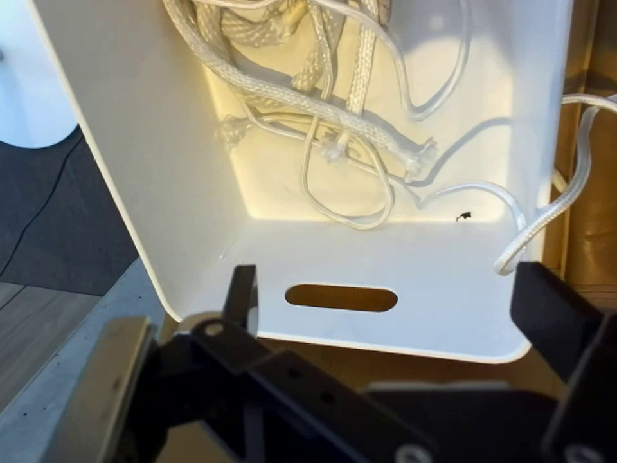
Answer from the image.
Operator: How much distance separates the camera from the spot at (346, 310), in cm? No need to be exact. Don't use digits.
Robot: Thirty-eight centimetres
Operator: Please tell me the depth of the spot at (500, 26) as seen from the camera. Measure in cm. No need to be exact. Don't use digits.
Robot: Thirty-six centimetres
Operator: So how far away from us is the spot at (202, 26) in this picture, in cm? No need to be exact. Don't use digits.
Robot: Forty-one centimetres
Operator: Looking at this photo, what's the depth of the spot at (436, 72), in cm? No need to be exact. Don't use digits.
Robot: Thirty-nine centimetres
Operator: From this vantage point, how far off is the spot at (411, 155), in cm? No need to be exact. Don't use digits.
Robot: Forty-three centimetres
Operator: If I'm looking through this camera, how far away is the spot at (469, 276), in cm? No need to be exact. Don't use digits.
Robot: Thirty-eight centimetres
